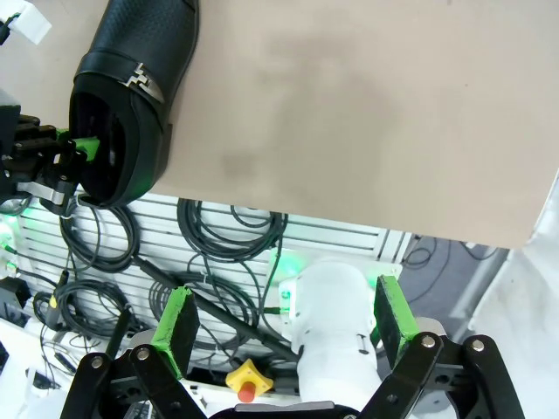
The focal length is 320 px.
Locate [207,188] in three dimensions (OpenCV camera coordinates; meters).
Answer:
(-0.080, -0.031, 0.341)

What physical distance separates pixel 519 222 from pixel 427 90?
226mm

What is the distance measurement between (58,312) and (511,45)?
98.7cm

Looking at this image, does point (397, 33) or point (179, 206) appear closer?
point (397, 33)

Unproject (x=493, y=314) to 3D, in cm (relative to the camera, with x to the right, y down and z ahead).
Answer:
(113.7, 52.1, 136.6)

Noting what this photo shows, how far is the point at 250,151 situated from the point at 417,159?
0.579 ft

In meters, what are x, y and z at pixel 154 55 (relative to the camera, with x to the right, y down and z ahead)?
(-0.102, -0.132, 0.220)

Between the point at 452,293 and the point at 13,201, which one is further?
the point at 452,293

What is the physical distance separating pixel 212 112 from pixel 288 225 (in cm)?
26.5

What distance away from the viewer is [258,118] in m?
0.301

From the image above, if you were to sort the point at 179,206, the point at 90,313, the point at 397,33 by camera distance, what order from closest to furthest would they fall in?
1. the point at 397,33
2. the point at 179,206
3. the point at 90,313

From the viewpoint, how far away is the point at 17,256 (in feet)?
1.806

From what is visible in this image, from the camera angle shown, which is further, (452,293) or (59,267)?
(452,293)

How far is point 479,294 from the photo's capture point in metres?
1.515

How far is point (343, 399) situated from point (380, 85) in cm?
35.4

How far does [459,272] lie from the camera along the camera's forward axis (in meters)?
1.467

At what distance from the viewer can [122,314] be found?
579mm

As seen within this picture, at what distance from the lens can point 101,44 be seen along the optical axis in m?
0.203

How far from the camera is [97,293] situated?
625 millimetres

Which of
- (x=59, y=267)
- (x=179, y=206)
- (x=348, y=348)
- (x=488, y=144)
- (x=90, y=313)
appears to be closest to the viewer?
(x=488, y=144)

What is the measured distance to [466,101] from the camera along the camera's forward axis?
0.275 metres

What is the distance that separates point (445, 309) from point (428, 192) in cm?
158.2

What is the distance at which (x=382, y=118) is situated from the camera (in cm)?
29.3
